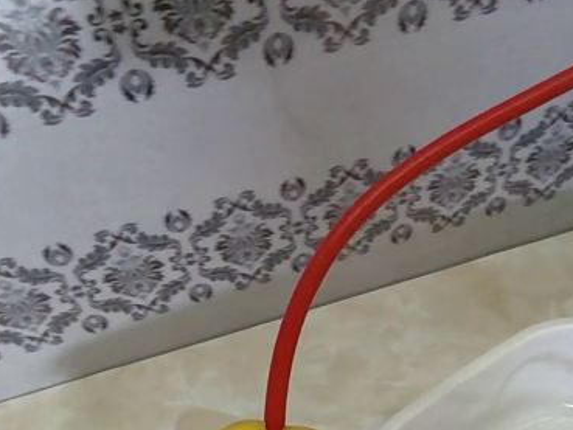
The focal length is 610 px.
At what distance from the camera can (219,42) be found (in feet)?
0.804

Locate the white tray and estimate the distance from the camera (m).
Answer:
(513,379), 0.283 m

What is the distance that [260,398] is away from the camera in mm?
335

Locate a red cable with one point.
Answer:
[404, 169]

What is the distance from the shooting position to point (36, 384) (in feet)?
1.138

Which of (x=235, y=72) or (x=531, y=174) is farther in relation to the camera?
(x=531, y=174)

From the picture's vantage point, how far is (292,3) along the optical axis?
24.3 cm

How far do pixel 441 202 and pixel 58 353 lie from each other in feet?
0.759

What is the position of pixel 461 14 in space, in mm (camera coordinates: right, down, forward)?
(76, -87, 270)

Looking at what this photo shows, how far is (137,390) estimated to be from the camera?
34.5 cm

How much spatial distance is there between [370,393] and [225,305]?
95mm

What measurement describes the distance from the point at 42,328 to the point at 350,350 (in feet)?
0.560

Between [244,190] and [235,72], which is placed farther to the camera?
[244,190]

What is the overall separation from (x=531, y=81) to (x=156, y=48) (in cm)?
18.6

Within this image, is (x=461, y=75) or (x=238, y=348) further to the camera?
(x=238, y=348)

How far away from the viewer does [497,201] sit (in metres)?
0.361

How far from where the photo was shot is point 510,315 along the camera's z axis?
358 mm

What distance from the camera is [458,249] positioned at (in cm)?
37.9

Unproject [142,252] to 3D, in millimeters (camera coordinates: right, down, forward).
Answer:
(-73, 19, 305)
